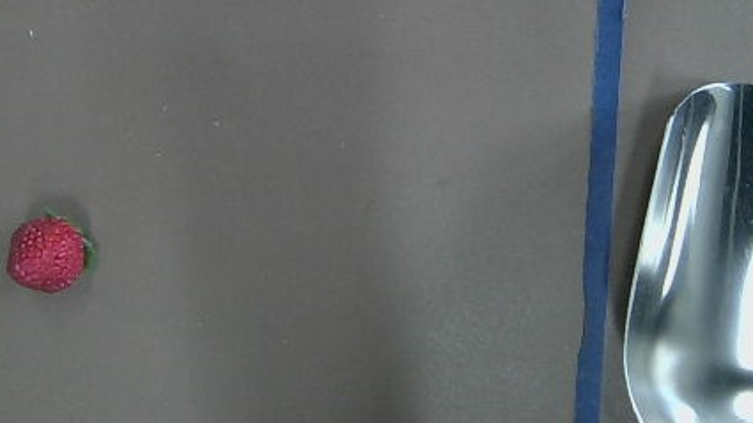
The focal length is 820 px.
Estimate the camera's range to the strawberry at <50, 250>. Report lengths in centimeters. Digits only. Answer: 33.9
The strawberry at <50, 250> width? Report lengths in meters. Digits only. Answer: 0.032
